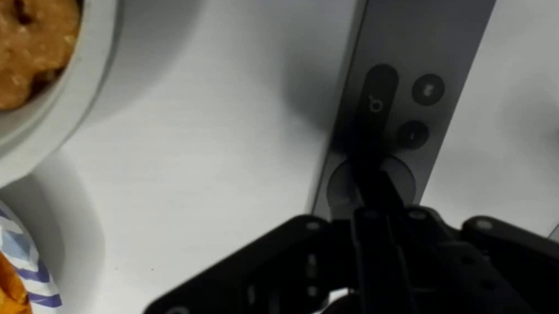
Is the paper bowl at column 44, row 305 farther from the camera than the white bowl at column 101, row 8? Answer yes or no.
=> Yes
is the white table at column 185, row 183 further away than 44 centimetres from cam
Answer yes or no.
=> No
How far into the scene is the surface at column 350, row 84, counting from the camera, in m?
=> Around 0.162 metres
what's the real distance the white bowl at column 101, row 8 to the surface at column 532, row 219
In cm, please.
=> Around 19.8 centimetres
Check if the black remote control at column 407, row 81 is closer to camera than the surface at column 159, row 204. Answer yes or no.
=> Yes
